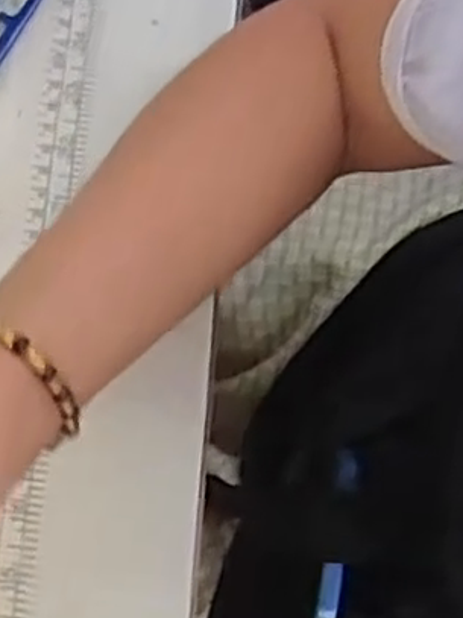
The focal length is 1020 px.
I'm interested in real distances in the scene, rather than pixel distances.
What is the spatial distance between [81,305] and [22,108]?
157mm

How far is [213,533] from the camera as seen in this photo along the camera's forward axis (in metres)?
0.589

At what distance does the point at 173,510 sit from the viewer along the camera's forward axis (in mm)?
389

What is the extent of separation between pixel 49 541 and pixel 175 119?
0.166 m

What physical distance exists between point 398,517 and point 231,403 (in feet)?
0.702

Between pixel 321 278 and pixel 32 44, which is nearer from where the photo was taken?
pixel 32 44

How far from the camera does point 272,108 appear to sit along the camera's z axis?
1.083 ft

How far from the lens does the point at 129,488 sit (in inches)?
15.24

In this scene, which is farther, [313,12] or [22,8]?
[22,8]

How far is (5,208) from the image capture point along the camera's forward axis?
41.7 centimetres

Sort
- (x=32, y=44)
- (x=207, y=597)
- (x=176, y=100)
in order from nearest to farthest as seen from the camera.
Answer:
(x=176, y=100)
(x=32, y=44)
(x=207, y=597)

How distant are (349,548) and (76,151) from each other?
8.35 inches

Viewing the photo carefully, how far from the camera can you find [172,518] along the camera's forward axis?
1.274 ft

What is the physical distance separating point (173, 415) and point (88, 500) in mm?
45

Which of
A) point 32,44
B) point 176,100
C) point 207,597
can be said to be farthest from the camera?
point 207,597

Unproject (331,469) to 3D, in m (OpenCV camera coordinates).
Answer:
(0.048, 0.077, 0.499)

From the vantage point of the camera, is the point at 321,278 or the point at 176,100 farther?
the point at 321,278

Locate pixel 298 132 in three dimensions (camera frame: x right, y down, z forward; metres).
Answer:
(0.021, -0.056, 0.323)

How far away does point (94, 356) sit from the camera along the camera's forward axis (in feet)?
1.012

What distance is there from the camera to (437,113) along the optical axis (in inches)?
12.64

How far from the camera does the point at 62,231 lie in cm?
30.4

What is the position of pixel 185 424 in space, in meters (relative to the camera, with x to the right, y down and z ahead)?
(-0.017, 0.043, 0.387)

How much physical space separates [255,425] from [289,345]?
0.052 m
